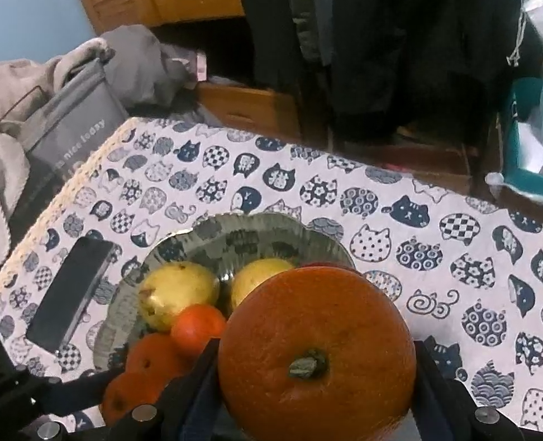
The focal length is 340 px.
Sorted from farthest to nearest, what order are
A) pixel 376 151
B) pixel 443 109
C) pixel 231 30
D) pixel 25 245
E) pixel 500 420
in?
pixel 231 30 > pixel 376 151 > pixel 443 109 > pixel 25 245 > pixel 500 420

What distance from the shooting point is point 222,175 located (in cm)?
42.6

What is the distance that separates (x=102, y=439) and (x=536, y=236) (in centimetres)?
35.5

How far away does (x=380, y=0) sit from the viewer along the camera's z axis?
1.264ft

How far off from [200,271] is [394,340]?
23.6 centimetres

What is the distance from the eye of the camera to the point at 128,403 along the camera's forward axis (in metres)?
0.15

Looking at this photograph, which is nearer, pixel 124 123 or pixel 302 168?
pixel 302 168

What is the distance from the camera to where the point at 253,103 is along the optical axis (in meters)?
0.85

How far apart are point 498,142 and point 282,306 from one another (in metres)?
0.52

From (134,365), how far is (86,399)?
0.09 metres

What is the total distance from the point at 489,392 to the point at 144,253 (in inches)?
15.03

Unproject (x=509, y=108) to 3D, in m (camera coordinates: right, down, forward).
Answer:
(0.363, -0.191, 0.428)

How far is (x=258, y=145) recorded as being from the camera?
0.42 meters

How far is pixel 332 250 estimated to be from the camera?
0.28 m

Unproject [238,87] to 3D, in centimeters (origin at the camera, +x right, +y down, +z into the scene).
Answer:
(-9.3, -35.2, 86.5)

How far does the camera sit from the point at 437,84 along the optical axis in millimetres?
514

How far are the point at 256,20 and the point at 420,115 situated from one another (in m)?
0.38

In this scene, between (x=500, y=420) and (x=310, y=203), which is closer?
(x=500, y=420)

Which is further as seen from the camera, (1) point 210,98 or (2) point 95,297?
(1) point 210,98

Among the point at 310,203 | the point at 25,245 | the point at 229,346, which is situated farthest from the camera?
the point at 25,245

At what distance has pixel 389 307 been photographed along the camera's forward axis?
0.09 meters

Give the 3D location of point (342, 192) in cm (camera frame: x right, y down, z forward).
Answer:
(7.3, -3.0, 35.6)

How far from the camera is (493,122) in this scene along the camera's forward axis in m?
0.49
